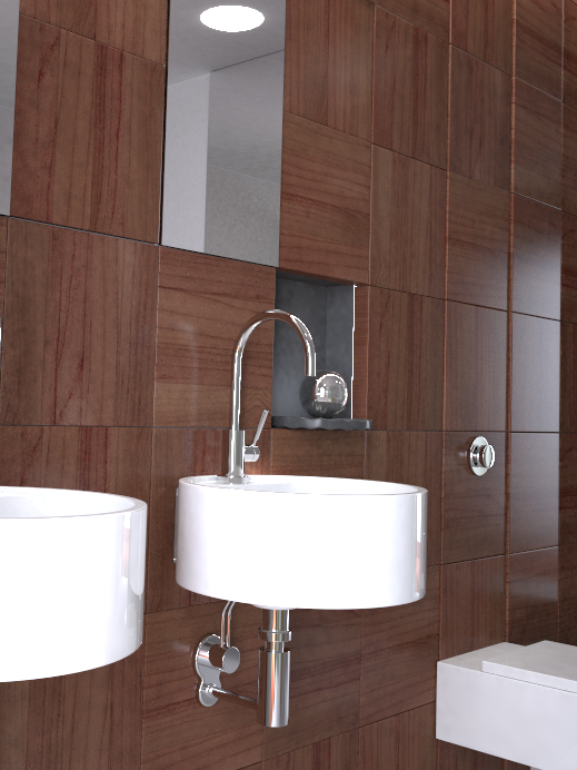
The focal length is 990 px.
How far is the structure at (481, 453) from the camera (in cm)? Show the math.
Endpoints: (481, 436), (481, 475)
Actual size ≈ 9.8 cm
Size in the image = 475 - 436 = 39 px
Depth = focal length * actual size / size in the image = 990 * 9.8 / 39 = 248.8 cm
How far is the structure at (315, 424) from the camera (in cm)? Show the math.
Endpoints: (271, 422), (372, 425)
Actual size ≈ 20.8 cm
Size in the image = sqrt((372 - 271)^2 + (425 - 422)^2) = 101 px
Depth = focal length * actual size / size in the image = 990 * 20.8 / 101 = 203.9 cm
